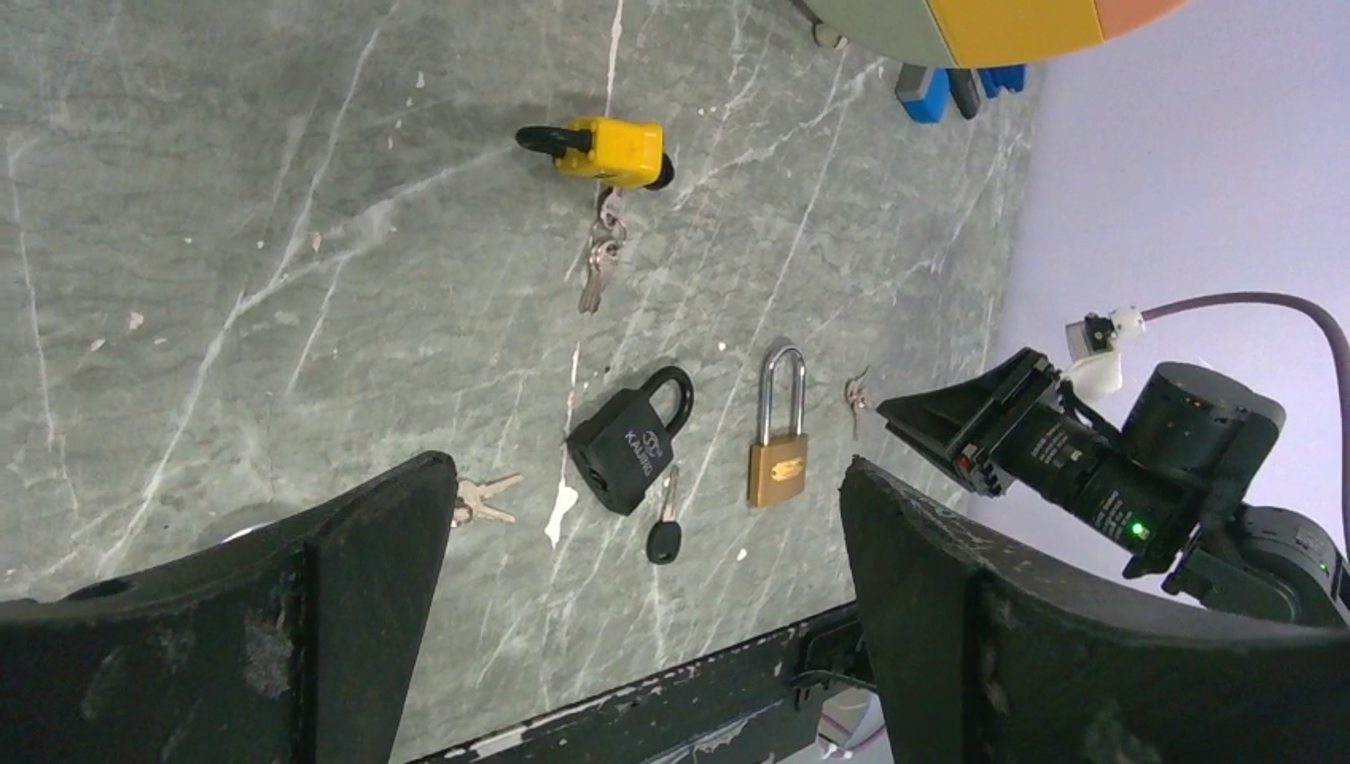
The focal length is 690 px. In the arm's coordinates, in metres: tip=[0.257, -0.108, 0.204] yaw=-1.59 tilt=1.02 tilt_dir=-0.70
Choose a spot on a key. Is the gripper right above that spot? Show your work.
Key: at (607, 247)
Spot straight below the gripper: (326, 372)
Gap right in the image ≈ 0.148 m
Gap up in the image ≈ 0.056 m
Image right, in the arm's axes = (cos(yaw), sin(yaw)) = (cos(-1.59), sin(-1.59)) = (-0.019, -1.000)
Image up, in the arm's axes = (-sin(yaw), cos(yaw)) = (1.000, -0.019)
Move = gap right × image right + gap up × image up = 0.148 × (-0.019, -1.000) + 0.056 × (1.000, -0.019) = (0.053, -0.149) m
Target = tip + move = (0.257, -0.108) + (0.053, -0.149) = (0.310, -0.257) m
Distance to move = √(0.053² + (-0.149)²) = 0.158 m
Lined up (within 0.02 m)? 0.158 ≥ 0.02, so no
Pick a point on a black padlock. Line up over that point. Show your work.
Black padlock: at (621, 444)
Spot straight below the gripper: (326, 372)
Gap right in the image ≈ 0.139 m
Gap up in the image ≈ -0.049 m
Image right, in the arm's axes = (cos(yaw), sin(yaw)) = (cos(-1.59), sin(-1.59)) = (-0.019, -1.000)
Image up, in the arm's axes = (-sin(yaw), cos(yaw)) = (1.000, -0.019)
Move = gap right × image right + gap up × image up = 0.139 × (-0.019, -1.000) + (-0.049) × (1.000, -0.019) = (-0.052, -0.138) m
Target = tip + move = (0.257, -0.108) + (-0.052, -0.138) = (0.205, -0.246) m
Distance to move = √((-0.052)² + (-0.138)²) = 0.147 m
Already lined up (within 0.02 m)? 0.147 ≥ 0.02, so no
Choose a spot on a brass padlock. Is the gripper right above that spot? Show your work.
Brass padlock: at (776, 452)
Spot straight below the gripper: (326, 372)
Gap right in the image ≈ 0.296 m
Gap up in the image ≈ -0.084 m
Image right, in the arm's axes = (cos(yaw), sin(yaw)) = (cos(-1.59), sin(-1.59)) = (-0.019, -1.000)
Image up, in the arm's axes = (-sin(yaw), cos(yaw)) = (1.000, -0.019)
Move = gap right × image right + gap up × image up = 0.296 × (-0.019, -1.000) + (-0.084) × (1.000, -0.019) = (-0.090, -0.294) m
Target = tip + move = (0.257, -0.108) + (-0.090, -0.294) = (0.167, -0.402) m
Distance to move = √((-0.090)² + (-0.294)²) = 0.307 m
Lined up (within 0.02 m)? 0.307 ≥ 0.02, so no
